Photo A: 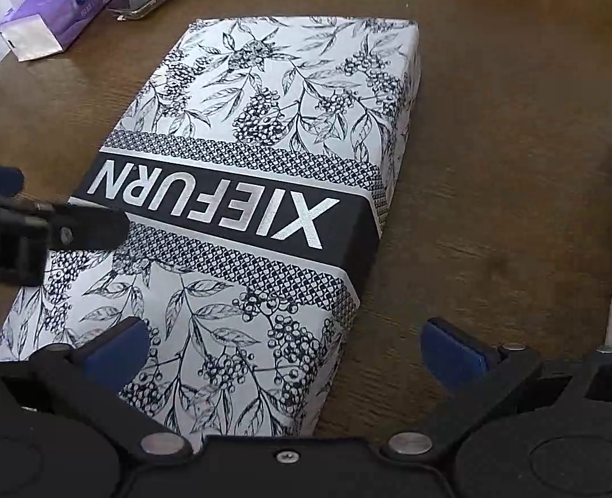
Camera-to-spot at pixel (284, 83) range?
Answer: 20.6 centimetres
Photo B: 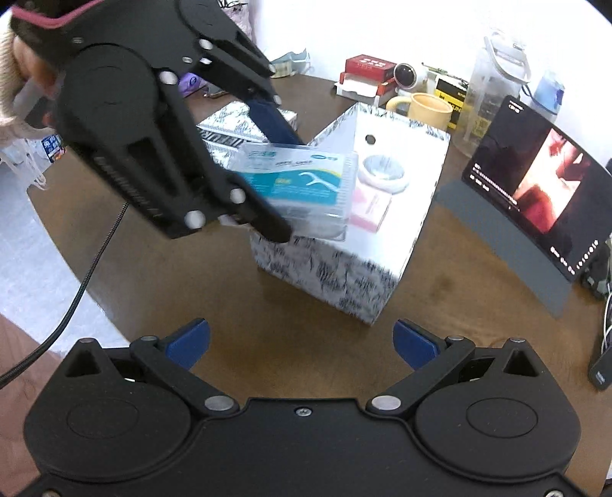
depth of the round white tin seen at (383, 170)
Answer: 39.8 centimetres
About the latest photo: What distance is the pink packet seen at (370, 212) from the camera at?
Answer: 36.6 centimetres
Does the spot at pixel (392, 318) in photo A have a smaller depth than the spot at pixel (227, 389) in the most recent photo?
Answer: Yes
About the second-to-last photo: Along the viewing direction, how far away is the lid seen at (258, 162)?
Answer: 18.5 centimetres
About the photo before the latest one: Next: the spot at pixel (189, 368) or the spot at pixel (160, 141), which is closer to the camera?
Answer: The spot at pixel (189, 368)
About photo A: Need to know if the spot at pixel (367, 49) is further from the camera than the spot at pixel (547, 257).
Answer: Yes
